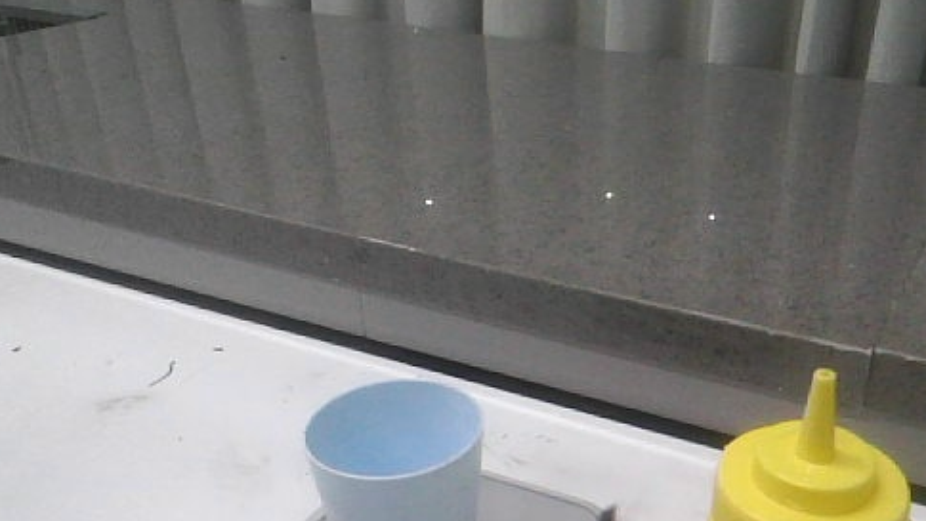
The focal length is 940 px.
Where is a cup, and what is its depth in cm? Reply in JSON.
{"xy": [398, 489], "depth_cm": 37.1}
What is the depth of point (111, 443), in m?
0.600
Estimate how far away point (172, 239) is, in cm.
74.3
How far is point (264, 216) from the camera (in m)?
0.683
